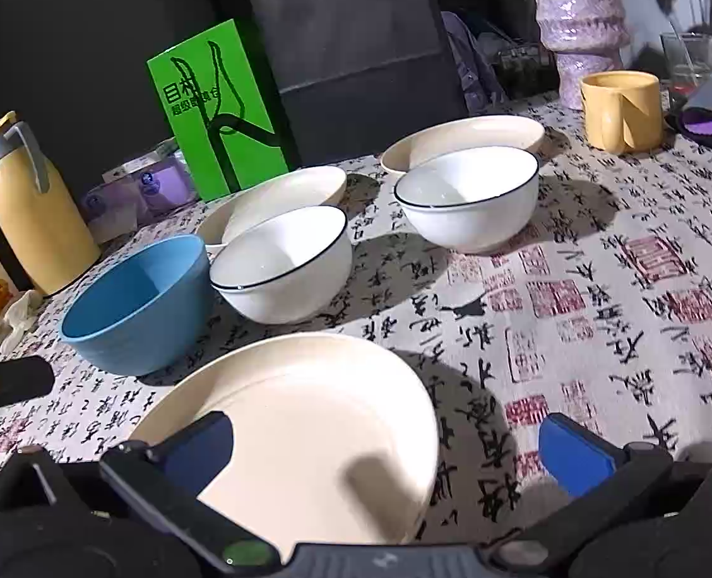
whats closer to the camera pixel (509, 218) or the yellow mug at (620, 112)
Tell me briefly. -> pixel (509, 218)
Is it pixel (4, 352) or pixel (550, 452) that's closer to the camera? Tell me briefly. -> Pixel (550, 452), by the look of it.
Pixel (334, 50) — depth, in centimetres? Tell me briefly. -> 62.8 centimeters or so.
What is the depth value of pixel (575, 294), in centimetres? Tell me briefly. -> Depth: 29.5 centimeters.
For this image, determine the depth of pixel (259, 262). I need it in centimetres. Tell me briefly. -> Approximately 41.0 centimeters.
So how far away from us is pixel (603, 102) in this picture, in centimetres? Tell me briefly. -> Somewhere near 43.3 centimeters.
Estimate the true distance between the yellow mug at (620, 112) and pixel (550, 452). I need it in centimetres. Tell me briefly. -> Straight line: 42.6 centimeters.
